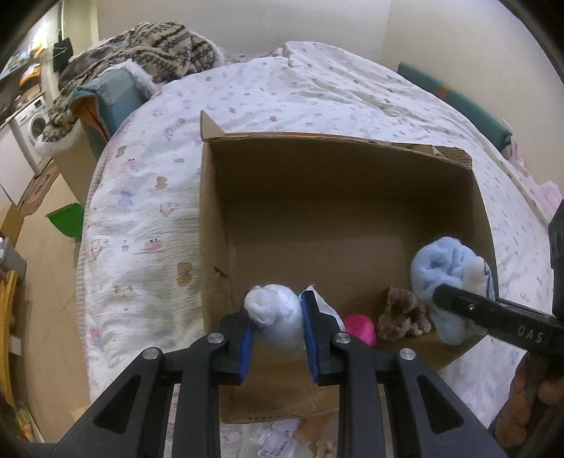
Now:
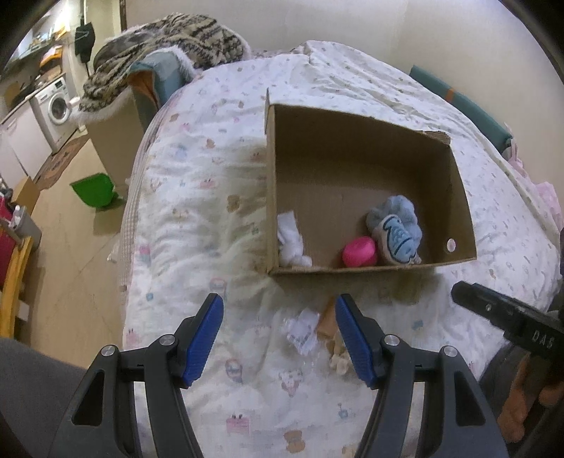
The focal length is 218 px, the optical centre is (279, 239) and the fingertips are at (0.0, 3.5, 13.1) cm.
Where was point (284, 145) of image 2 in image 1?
[238, 187]
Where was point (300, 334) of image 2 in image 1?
[275, 446]
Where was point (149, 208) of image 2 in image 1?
[93, 281]
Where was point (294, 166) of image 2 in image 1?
[254, 216]
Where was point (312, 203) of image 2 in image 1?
[289, 268]
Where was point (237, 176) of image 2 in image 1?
[190, 231]
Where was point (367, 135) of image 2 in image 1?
[355, 163]
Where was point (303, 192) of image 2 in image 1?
[275, 254]
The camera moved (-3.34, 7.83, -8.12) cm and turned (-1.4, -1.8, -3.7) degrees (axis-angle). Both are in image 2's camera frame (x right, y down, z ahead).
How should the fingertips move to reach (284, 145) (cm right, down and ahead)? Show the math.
Match in image 1: (238, 187)
Lens distortion: too large to triangulate
Depth ≈ 28.5 cm
Right of the camera ≈ 0.7 cm
Down from the camera ≈ -13.2 cm
Offset = (right, down, depth) - fingertips = (0.7, -13.2, 28.5) - (0.0, 3.5, 13.1) = (0.7, -16.7, 15.4) cm
Between the fingers? no
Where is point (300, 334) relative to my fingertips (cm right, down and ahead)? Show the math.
Match in image 1: (275, 446)
Lens distortion: too large to triangulate
Depth ≈ 21.1 cm
Right of the camera ≈ 2.3 cm
Down from the camera ≈ 9.9 cm
Offset = (right, down, depth) - fingertips = (2.3, 9.9, 21.1) - (0.0, 3.5, 13.1) = (2.3, 6.4, 8.0) cm
Between the fingers? no
